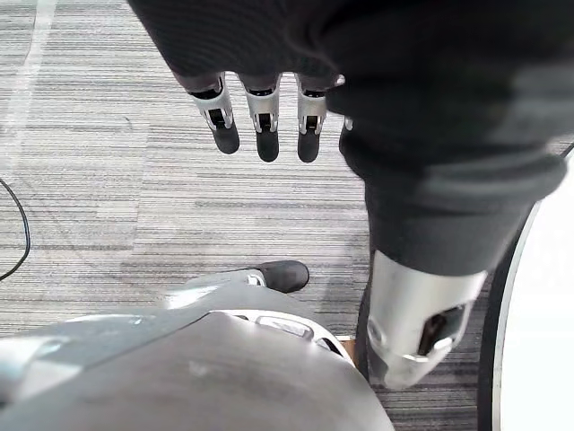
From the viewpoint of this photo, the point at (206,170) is 61.6 cm away.
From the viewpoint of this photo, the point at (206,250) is 57.9 cm away.
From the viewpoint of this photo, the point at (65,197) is 59.3 cm away.
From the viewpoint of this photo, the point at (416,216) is 6.0 cm away.
